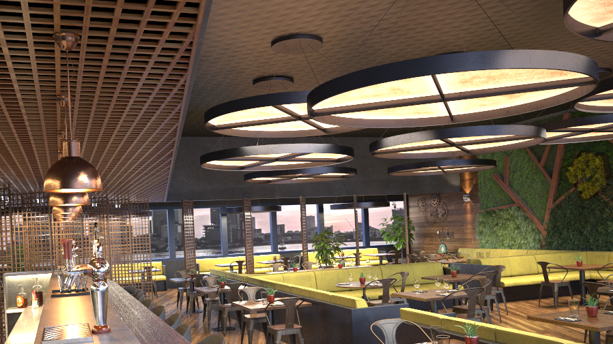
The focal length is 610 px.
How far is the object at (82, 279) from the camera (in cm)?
453.6
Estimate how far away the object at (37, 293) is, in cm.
793.8
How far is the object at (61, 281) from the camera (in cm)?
472.9
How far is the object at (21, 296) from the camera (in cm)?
791.1
